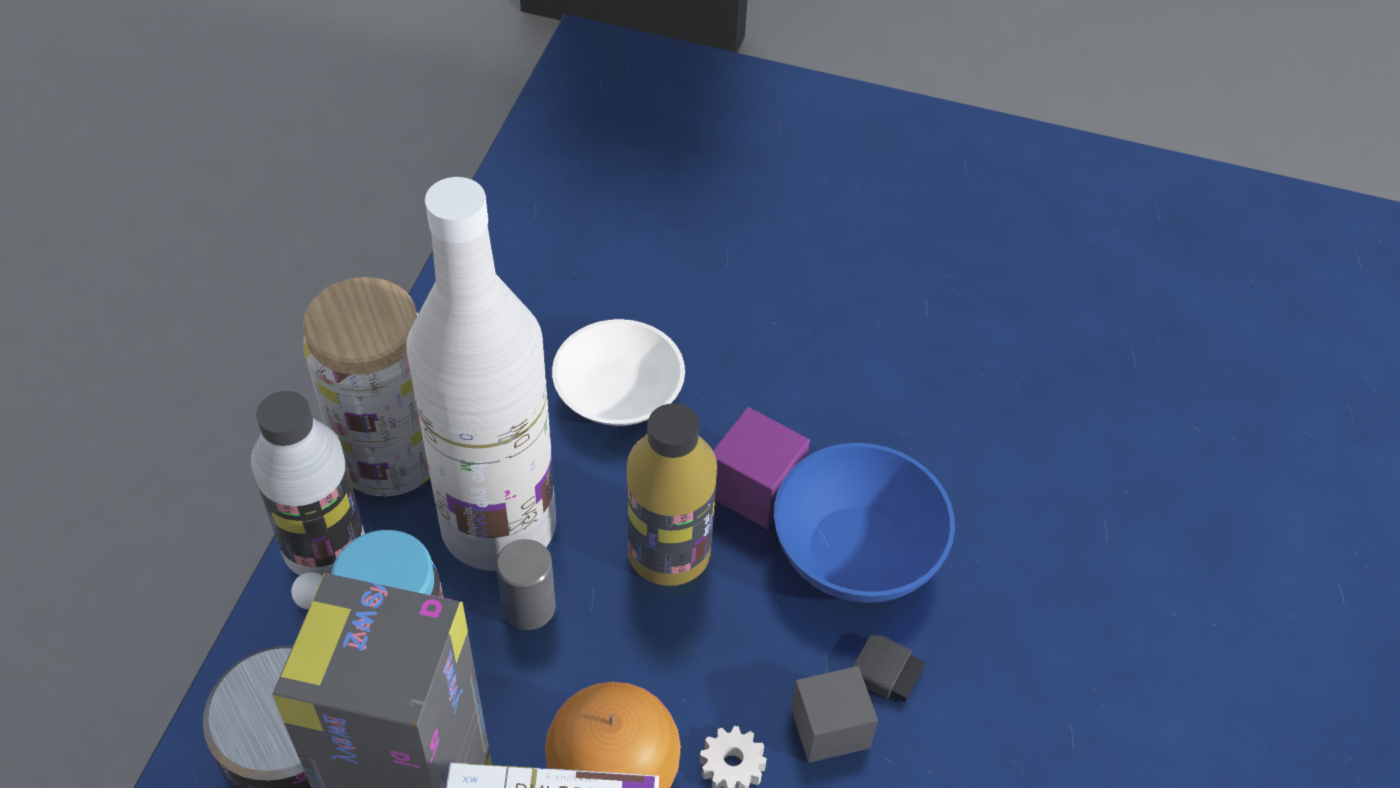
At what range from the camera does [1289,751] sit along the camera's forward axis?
0.929 meters

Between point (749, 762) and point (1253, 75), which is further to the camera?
point (1253, 75)

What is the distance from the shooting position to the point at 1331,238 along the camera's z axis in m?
1.190

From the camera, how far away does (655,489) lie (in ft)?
2.970

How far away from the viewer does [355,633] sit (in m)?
0.733

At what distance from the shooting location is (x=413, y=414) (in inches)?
37.80

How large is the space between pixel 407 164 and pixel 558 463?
111.2 centimetres

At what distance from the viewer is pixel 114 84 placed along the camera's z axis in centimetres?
212.6

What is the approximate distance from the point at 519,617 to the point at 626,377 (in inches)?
8.20

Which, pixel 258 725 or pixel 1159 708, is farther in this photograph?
pixel 1159 708

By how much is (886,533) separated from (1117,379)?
22.3 centimetres

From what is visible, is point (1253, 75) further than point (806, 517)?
Yes

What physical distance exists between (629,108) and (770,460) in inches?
15.61

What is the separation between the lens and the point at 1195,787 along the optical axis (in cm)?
91.3

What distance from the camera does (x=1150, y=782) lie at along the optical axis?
0.914 meters

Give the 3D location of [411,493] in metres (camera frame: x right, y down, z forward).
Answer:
(-0.192, 0.066, 1.021)

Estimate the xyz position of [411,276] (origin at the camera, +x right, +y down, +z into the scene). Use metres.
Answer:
(-0.363, -0.148, 1.931)
